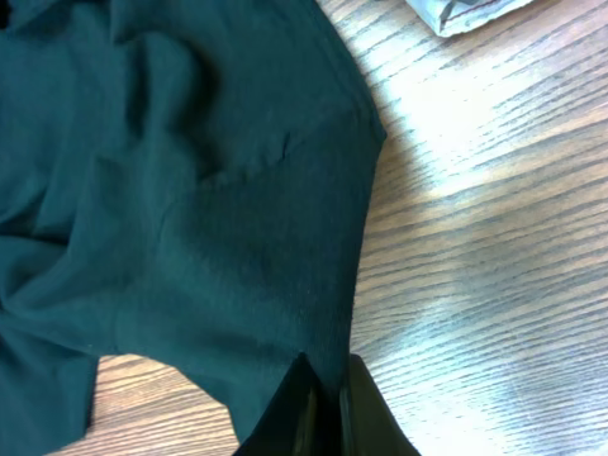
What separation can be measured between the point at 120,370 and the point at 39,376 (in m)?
0.071

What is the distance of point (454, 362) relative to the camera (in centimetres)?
22.7

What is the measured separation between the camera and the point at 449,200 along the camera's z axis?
21.5 cm

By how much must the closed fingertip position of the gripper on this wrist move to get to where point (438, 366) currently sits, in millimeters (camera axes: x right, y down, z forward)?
(72, 45, 136)

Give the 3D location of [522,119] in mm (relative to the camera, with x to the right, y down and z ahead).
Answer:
(108, -54, 196)

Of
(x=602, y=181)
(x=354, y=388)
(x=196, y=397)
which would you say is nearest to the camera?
(x=354, y=388)

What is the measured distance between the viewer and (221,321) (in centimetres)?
25.6

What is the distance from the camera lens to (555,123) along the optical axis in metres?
0.191

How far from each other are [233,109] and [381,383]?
185 millimetres

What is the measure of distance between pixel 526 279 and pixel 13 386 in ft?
1.255

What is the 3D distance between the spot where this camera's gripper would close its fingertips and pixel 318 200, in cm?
14.2

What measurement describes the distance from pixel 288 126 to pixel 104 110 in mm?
122

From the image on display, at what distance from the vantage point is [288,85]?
0.231 m

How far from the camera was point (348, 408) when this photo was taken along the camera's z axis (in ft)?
0.216

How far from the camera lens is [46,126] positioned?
0.938 ft

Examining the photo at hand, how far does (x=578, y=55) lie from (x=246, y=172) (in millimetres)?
180

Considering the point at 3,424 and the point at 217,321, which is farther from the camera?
the point at 3,424

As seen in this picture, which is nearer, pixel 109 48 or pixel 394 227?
pixel 394 227

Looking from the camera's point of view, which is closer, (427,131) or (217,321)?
(427,131)

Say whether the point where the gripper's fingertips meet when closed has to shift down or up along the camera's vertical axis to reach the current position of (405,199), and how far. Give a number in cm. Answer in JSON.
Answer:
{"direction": "up", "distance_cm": 5.0}

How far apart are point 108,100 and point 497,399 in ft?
0.954

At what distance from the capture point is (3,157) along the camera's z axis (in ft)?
0.981

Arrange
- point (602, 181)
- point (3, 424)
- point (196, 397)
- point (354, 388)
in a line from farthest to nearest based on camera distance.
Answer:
1. point (3, 424)
2. point (196, 397)
3. point (602, 181)
4. point (354, 388)

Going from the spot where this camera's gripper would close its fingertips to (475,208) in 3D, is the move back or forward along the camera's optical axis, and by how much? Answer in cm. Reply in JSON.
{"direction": "forward", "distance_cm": 11.6}

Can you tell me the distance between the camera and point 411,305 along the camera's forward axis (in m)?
0.231

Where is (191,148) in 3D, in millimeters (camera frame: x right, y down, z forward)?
(-66, -47, 248)

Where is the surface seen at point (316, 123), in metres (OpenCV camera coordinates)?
(0.007, -0.058, 0.228)
